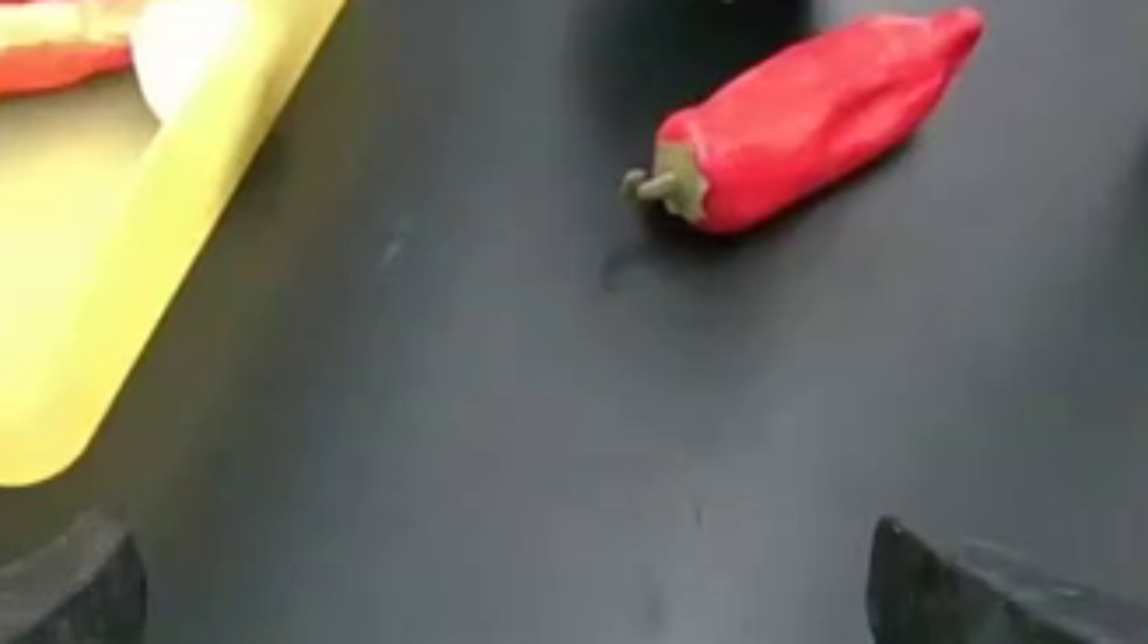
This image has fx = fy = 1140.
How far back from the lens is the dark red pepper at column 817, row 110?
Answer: The dark red pepper at column 817, row 110 sits about 13.5in away.
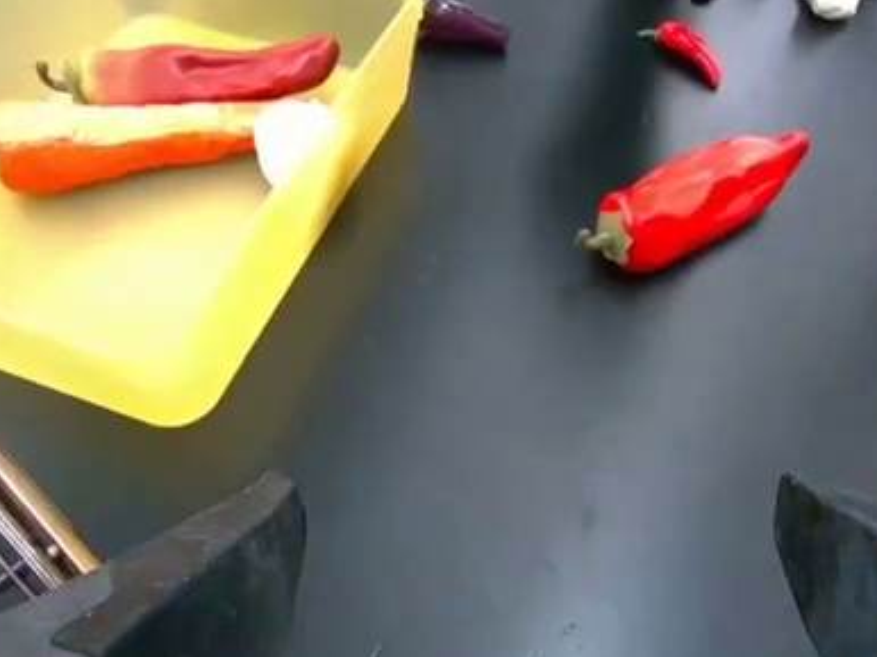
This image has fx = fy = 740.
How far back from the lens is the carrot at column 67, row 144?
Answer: The carrot at column 67, row 144 sits about 12.9in away.
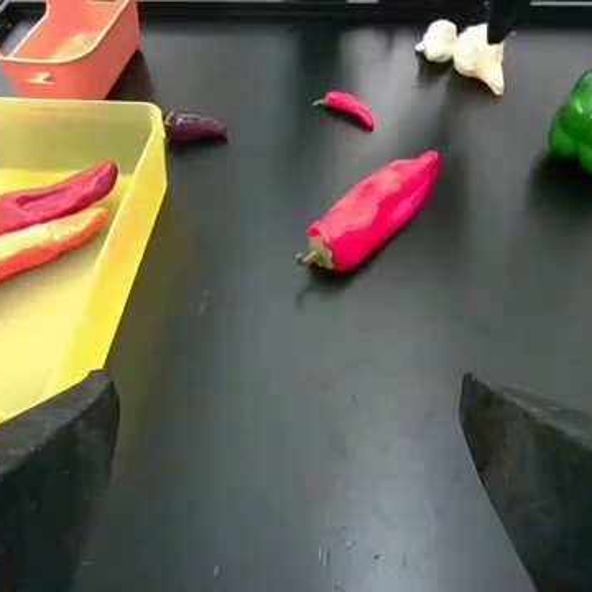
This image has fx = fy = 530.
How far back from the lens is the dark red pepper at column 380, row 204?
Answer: The dark red pepper at column 380, row 204 sits about 14.6in away.
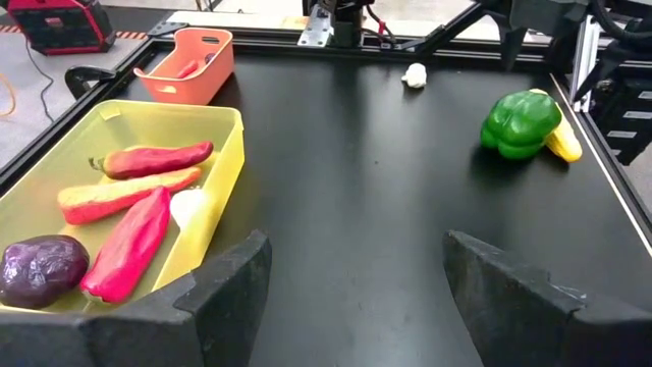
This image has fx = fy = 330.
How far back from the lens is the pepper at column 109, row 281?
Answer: The pepper at column 109, row 281 sits about 11.3in away.
